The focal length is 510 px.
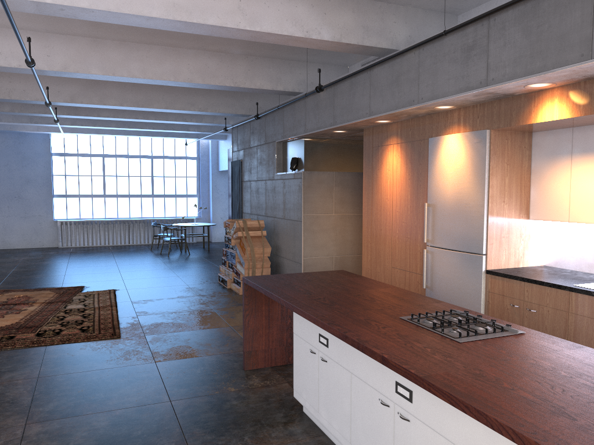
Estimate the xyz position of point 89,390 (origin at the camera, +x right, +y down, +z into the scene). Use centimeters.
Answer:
(-210, 144, 470)

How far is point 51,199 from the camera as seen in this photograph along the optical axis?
16240 mm

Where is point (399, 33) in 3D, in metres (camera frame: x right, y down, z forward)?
(0.94, -2.33, 5.96)

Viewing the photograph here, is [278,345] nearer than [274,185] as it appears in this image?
Yes

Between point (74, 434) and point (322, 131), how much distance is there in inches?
205

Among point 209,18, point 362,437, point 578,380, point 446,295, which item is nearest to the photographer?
point 578,380

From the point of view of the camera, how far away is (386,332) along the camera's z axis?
10.4 feet

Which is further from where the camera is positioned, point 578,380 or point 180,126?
point 180,126

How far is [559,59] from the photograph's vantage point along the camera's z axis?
12.2ft

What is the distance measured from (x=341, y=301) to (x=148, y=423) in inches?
70.9

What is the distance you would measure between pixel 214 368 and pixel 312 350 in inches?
70.8

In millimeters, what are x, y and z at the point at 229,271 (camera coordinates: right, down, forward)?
(-1678, 709, 9641)

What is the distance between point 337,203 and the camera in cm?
850

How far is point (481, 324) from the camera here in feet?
10.8

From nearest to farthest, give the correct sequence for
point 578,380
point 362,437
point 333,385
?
1. point 578,380
2. point 362,437
3. point 333,385

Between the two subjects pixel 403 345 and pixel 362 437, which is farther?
pixel 362 437

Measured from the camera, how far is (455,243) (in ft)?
18.0

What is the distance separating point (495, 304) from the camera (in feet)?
16.6

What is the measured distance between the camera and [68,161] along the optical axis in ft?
54.0

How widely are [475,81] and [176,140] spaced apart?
14807 millimetres

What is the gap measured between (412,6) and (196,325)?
15.9 ft

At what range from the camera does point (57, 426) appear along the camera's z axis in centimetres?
399

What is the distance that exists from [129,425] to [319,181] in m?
5.16
